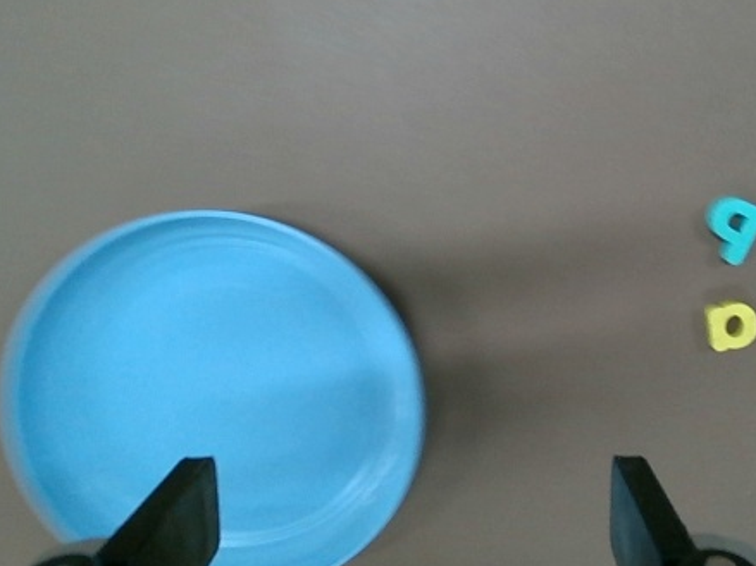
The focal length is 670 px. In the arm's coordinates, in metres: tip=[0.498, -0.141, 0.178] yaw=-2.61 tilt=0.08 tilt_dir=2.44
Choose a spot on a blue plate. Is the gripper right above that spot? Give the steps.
Blue plate: pixel (195, 332)
Going straight down, the gripper lands at: (428, 282)
Gap right in the picture: about -0.117 m
Gap up in the picture: about -0.022 m
Picture right, in the arm's axes = (cos(yaw), sin(yaw)) = (cos(-2.61), sin(-2.61)) = (-0.862, -0.507)
Picture up, in the arm's axes = (-sin(yaw), cos(yaw)) = (0.507, -0.862)
Move = gap right * picture right + gap up * picture up = -0.117 * (-0.862, -0.507) + (-0.022) * (0.507, -0.862) = (0.090, 0.078) m
New position = tip + move = (0.498, -0.141) + (0.090, 0.078) = (0.588, -0.063) m
Distance to move = sqrt(0.090^2 + 0.078^2) = 0.119 m
Lined up (within 0.02 m)? 0.119 >= 0.02, so no
